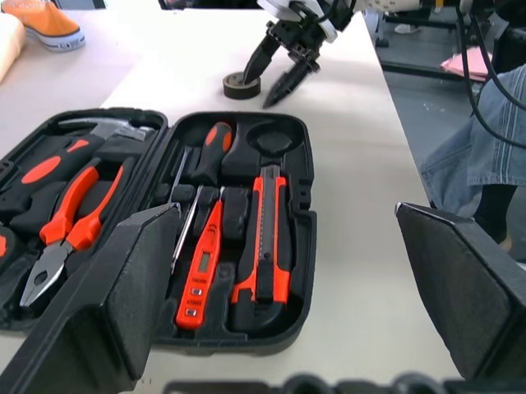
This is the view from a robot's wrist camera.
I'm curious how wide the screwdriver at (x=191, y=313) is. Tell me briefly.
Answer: To fit around the screwdriver at (x=191, y=313), the fingers should spread 0.018 m.
